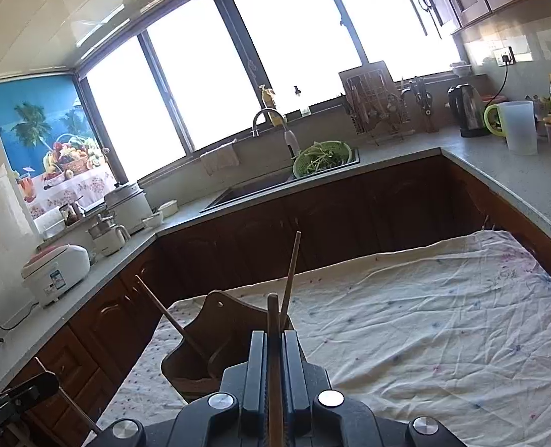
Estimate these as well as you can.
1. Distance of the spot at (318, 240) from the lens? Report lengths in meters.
approximately 1.37m
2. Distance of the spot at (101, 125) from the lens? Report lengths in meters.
approximately 2.15m
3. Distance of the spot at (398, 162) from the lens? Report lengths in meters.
approximately 1.16m
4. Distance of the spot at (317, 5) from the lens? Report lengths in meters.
approximately 1.59m
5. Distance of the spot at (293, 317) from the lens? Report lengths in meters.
approximately 0.54m
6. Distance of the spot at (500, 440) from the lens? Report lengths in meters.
approximately 0.19m
